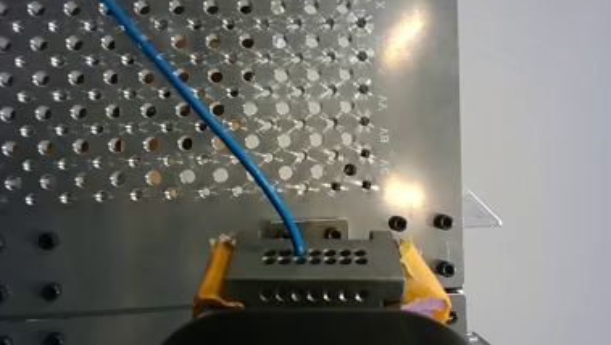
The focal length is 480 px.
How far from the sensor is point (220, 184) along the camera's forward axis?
0.973 feet

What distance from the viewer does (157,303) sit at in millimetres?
294

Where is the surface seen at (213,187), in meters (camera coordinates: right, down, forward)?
(-0.056, 0.009, 0.296)

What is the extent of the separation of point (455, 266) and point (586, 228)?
11.4 centimetres

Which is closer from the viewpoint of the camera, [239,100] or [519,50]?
[239,100]

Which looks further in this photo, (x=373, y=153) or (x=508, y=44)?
(x=508, y=44)

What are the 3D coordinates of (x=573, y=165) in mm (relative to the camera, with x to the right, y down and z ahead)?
(189, -5, 344)

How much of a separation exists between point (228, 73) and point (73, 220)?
127mm

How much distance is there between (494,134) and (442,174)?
0.056 m

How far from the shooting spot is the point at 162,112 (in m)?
0.292

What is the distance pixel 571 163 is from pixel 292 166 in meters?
0.200

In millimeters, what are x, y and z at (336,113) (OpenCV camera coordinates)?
(19, -37, 303)

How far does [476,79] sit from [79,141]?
0.256 meters

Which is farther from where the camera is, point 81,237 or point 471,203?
point 471,203

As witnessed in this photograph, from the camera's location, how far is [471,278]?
0.339 meters

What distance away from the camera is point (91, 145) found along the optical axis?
0.949 feet

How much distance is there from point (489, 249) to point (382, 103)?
0.427ft

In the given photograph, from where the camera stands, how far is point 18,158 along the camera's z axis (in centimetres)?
28.5

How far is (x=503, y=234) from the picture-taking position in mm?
340

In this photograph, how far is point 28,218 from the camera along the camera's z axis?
0.286 metres

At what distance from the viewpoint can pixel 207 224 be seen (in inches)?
11.66
